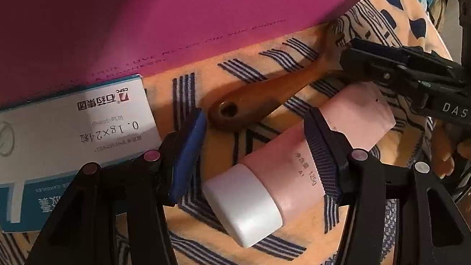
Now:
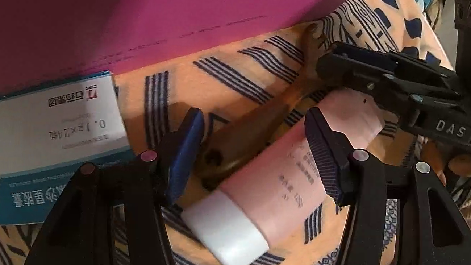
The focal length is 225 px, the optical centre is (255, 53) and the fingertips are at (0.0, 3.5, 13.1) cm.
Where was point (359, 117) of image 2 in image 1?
[373, 106]
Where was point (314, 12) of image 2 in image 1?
[327, 15]
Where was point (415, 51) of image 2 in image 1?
[420, 49]
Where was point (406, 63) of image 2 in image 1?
[416, 56]
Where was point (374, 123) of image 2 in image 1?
[386, 112]
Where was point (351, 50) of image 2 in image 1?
[366, 45]
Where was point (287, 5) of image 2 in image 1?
[301, 10]
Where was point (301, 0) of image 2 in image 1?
[317, 5]
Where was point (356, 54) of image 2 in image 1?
[372, 48]
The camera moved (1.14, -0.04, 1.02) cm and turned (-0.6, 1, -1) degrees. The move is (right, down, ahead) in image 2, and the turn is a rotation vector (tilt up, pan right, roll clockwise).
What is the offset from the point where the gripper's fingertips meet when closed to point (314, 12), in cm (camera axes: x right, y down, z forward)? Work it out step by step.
Same point in image 1: (327, 15)
Lens distortion: small
Without the rotation = (327, 15) rotated by (0.6, -1, 1) degrees = (323, 14)
Disparity in x = 323 - 314 = 9 px, too small to triangulate
Estimated depth ≈ 18.0 cm
Right of the camera ≈ 4.9 cm
Down from the camera ≈ -3.4 cm
From the fingertips = (right, down, depth) - fingertips = (4.9, -3.4, 18.0) - (0.0, 3.5, 13.1) = (4.9, -6.9, 4.9) cm
Would the fingertips close on that exact spot? no
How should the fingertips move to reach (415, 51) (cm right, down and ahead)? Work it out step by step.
Same point in image 1: (420, 49)
Lens distortion: too large to triangulate
Estimated depth ≈ 24.7 cm
Right of the camera ≈ 21.5 cm
Down from the camera ≈ -0.2 cm
From the fingertips = (right, down, depth) - fingertips = (21.5, -0.2, 24.7) - (0.0, 3.5, 13.1) = (21.5, -3.7, 11.6) cm
Would the fingertips close on that exact spot? no
